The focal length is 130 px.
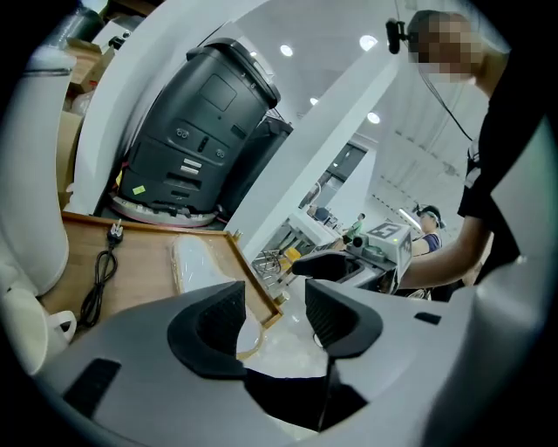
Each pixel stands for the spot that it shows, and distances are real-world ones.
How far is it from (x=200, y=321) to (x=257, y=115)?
922 millimetres

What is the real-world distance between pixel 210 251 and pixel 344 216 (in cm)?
579.7

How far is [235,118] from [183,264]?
73.0 centimetres

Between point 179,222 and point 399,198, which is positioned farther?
point 399,198

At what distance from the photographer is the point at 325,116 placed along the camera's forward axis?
624 millimetres

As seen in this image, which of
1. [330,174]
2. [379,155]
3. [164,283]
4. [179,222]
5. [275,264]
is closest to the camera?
[164,283]

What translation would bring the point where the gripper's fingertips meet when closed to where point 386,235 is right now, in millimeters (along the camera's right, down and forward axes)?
(165, -29, 63)

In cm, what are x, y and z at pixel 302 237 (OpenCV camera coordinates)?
(16.7, 11.4, 86.3)

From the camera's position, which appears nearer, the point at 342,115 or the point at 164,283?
the point at 164,283

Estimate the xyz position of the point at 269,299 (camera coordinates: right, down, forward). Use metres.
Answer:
(-0.020, 0.195, 0.294)

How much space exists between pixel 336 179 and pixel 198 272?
21.975 feet

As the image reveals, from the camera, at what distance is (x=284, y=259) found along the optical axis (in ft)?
5.12

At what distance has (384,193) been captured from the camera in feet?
13.34

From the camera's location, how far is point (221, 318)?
0.07 meters

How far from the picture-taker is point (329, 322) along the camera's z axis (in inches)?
2.57

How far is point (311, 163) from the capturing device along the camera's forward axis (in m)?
0.66

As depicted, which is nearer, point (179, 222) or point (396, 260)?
point (396, 260)

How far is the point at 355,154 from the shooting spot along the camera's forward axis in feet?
17.79

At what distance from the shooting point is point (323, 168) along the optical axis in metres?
0.77

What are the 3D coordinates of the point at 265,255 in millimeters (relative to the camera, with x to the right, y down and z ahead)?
(-131, 374, 1353)

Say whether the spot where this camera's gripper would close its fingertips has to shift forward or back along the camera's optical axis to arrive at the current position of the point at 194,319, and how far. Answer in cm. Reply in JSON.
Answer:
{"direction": "back", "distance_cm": 6.3}

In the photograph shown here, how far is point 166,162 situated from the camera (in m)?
0.49

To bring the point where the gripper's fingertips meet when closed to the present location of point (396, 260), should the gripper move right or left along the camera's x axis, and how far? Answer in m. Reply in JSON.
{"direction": "right", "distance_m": 0.158}

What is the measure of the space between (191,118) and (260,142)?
639 mm

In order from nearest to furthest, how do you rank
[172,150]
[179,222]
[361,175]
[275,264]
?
[172,150] → [179,222] → [275,264] → [361,175]

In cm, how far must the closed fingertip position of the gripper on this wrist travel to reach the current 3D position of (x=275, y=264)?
136.6

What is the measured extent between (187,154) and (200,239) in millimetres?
508
